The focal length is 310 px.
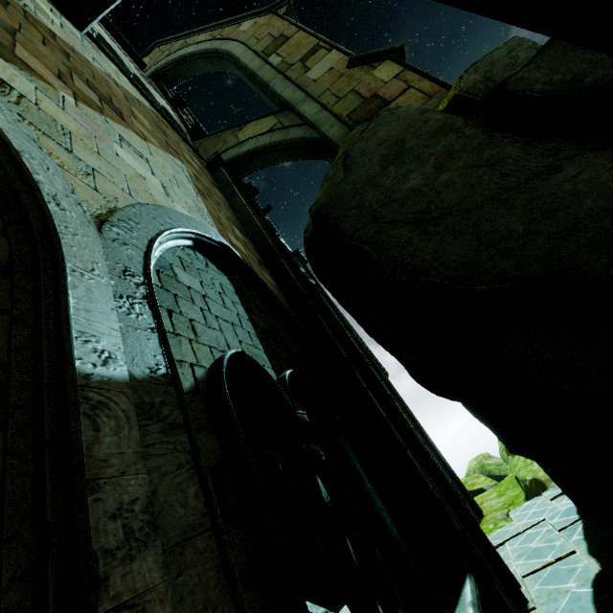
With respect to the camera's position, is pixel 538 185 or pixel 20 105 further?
pixel 538 185

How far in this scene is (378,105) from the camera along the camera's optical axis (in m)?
7.12

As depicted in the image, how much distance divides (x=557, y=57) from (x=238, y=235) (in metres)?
5.13

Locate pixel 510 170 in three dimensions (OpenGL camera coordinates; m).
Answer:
(2.10, 1.40, -3.17)

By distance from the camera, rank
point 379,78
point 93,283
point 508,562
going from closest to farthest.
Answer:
point 93,283
point 508,562
point 379,78

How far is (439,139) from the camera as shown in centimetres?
395

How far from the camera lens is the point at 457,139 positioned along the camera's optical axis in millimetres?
3797

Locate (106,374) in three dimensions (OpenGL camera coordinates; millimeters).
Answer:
(-810, -278, -1243)

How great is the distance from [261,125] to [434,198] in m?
7.17

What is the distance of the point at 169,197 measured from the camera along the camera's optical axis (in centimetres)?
381

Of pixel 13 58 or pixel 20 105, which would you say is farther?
pixel 13 58

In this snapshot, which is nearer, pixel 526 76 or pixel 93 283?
pixel 93 283

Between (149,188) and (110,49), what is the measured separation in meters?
7.43

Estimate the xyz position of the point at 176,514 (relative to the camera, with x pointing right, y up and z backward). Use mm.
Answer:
(-471, -757, -1113)

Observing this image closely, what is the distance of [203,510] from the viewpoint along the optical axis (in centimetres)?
121

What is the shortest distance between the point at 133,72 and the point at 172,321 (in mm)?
9507

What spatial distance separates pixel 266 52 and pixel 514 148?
10081 mm

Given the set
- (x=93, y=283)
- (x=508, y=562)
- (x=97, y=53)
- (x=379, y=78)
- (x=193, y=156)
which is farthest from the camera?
(x=193, y=156)

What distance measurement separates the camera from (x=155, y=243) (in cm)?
236

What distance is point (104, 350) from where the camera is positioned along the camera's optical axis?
1317 mm

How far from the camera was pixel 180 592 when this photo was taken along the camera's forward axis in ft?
3.15

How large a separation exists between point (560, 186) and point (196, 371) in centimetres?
344

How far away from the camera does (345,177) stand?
4.56 m
